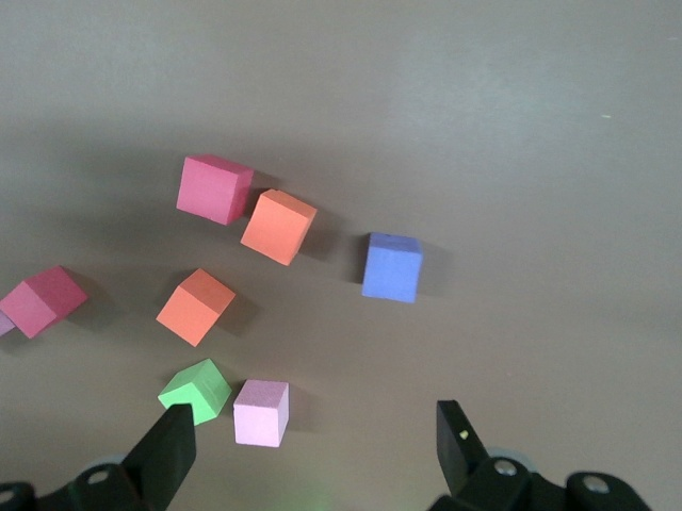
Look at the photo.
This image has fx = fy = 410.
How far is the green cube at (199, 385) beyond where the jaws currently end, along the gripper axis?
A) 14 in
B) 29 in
A
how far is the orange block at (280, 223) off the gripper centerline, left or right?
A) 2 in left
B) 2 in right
A
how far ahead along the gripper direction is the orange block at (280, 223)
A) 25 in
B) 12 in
B
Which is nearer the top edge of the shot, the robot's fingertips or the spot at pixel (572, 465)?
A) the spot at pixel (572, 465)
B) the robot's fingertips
B
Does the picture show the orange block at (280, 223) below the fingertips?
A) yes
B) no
B
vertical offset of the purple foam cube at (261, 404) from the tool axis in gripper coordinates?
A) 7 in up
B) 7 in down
B
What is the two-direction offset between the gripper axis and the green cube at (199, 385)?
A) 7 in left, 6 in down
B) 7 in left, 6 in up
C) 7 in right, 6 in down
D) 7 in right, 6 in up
A
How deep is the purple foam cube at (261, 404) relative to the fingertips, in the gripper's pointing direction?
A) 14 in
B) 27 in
A
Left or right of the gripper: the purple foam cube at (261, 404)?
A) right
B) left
B
